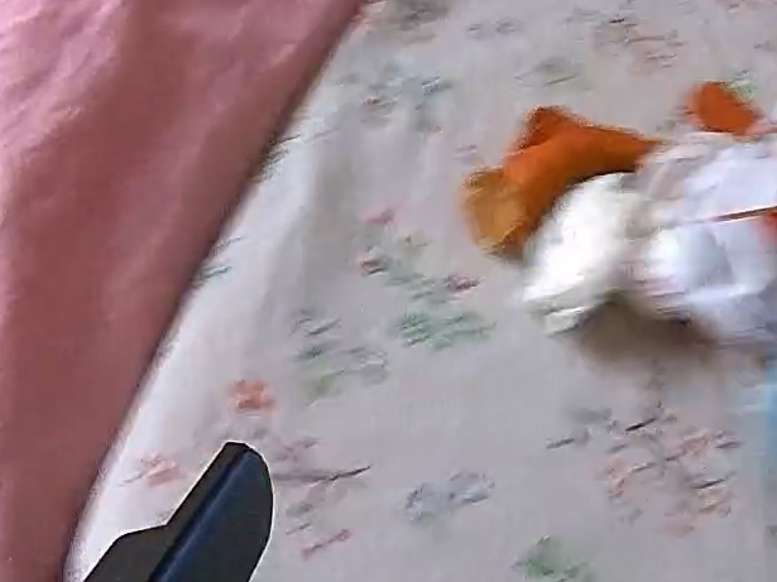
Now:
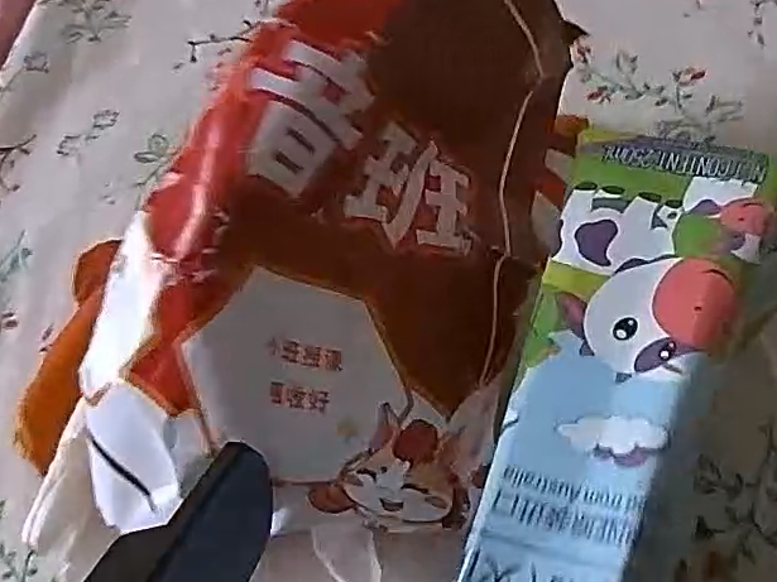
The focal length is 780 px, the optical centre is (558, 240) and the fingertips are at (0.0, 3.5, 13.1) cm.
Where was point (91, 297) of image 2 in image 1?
[541, 147]
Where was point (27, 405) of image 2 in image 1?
[470, 194]
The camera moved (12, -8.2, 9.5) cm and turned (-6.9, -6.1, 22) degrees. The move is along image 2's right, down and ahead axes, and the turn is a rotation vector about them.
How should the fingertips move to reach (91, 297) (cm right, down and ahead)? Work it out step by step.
Match in image 1: (541, 147)
Lens distortion: too large to triangulate
Depth by eye ~ 16.2 cm
Right of the camera ~ -11.2 cm
Down from the camera ~ 1.4 cm
Offset = (right, down, depth) - fingertips = (-11.2, 1.4, 16.2) - (0.0, 3.5, 13.1) = (-11.2, -2.1, 3.1) cm
If I closed now, would that point be between the fingertips? no
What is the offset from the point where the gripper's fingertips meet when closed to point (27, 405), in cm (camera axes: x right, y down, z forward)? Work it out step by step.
Match in image 1: (470, 194)
Lens distortion: too large to triangulate
Depth by eye ~ 14.8 cm
Right of the camera ~ -12.4 cm
Down from the camera ~ 3.9 cm
Offset = (right, down, depth) - fingertips = (-12.4, 3.9, 14.8) - (0.0, 3.5, 13.1) = (-12.4, 0.4, 1.7) cm
If I closed now, would that point be between the fingertips? no
